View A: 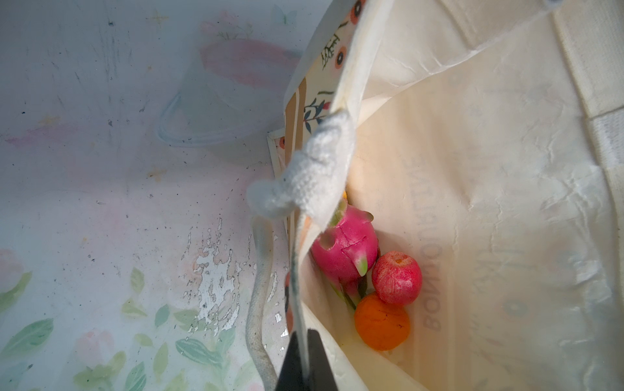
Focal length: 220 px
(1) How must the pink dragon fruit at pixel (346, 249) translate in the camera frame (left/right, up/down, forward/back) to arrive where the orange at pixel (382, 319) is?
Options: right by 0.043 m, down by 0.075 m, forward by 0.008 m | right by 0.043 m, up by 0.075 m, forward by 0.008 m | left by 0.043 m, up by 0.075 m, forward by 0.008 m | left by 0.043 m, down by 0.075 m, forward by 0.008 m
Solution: right by 0.043 m, down by 0.075 m, forward by 0.008 m
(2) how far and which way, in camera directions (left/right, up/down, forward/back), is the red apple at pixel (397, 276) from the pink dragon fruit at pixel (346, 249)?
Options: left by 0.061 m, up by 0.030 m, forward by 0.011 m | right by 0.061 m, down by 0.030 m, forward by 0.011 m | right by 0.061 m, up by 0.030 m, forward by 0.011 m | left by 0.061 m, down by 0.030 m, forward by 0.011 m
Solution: right by 0.061 m, down by 0.030 m, forward by 0.011 m
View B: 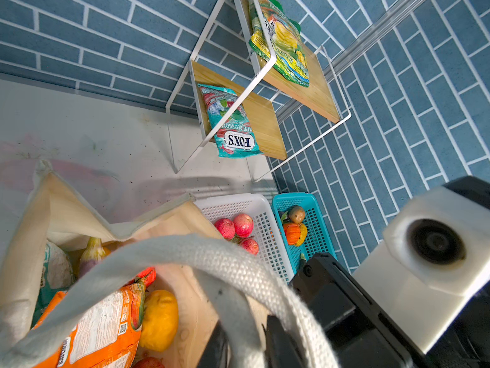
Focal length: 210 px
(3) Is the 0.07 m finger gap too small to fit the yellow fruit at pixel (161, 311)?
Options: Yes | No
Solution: No
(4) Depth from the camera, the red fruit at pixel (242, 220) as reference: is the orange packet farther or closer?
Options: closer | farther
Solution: closer
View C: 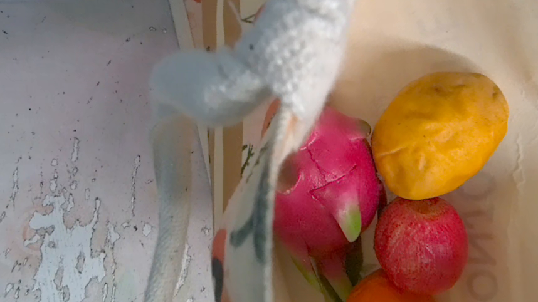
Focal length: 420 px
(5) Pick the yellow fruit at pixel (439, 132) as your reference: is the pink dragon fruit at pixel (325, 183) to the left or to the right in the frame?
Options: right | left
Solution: left
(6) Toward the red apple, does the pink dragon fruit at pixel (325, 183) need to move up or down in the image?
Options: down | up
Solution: down
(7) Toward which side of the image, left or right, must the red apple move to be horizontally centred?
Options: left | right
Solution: left
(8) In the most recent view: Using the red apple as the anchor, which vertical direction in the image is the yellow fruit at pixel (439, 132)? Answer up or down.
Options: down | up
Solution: up
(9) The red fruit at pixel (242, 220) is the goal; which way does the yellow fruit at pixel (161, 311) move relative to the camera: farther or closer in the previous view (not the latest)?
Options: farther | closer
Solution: farther
